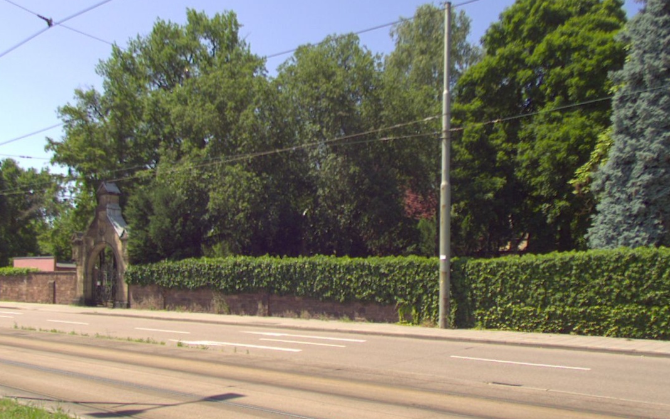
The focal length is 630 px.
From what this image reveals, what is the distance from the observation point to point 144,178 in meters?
33.7

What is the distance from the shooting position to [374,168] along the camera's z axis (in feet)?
102

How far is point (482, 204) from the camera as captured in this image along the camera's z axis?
37.2 meters

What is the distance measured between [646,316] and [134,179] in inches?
1088

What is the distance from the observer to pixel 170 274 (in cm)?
2930

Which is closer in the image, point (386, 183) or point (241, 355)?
point (241, 355)

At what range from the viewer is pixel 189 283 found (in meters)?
28.6

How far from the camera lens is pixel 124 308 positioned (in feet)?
102

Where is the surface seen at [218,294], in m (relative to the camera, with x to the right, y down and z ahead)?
(-5.24, 3.70, 27.50)

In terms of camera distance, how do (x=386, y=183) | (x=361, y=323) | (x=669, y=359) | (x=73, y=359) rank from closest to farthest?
(x=73, y=359), (x=669, y=359), (x=361, y=323), (x=386, y=183)

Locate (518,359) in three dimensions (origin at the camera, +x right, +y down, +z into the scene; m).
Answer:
(3.86, 3.09, 13.50)

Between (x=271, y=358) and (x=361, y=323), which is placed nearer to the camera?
(x=271, y=358)

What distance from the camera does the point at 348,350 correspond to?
14648 mm

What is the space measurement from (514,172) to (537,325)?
2013 centimetres

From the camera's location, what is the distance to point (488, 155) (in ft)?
129

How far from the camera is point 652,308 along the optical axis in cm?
1776

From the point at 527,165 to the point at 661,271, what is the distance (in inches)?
838

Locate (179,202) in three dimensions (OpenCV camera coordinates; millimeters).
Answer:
(-7679, -341, 30413)

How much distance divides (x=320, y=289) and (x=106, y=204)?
15.2 metres

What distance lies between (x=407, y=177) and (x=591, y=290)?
18.5 metres

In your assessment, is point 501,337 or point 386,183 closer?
point 501,337

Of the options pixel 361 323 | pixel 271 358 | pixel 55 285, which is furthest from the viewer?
pixel 55 285

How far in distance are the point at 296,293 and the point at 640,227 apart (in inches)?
482
